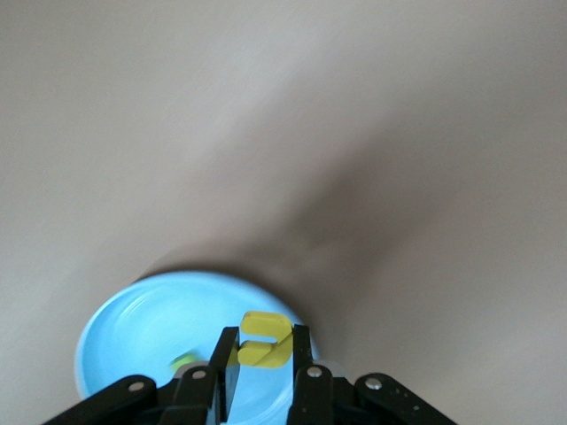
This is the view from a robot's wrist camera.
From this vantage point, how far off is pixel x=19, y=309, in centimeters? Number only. 29.3
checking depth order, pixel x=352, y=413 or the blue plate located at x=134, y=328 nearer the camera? pixel x=352, y=413
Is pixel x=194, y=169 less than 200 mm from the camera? No.
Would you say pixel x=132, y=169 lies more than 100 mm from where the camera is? Yes.
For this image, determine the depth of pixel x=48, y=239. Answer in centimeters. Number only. 27.3
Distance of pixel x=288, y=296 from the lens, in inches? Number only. 11.2
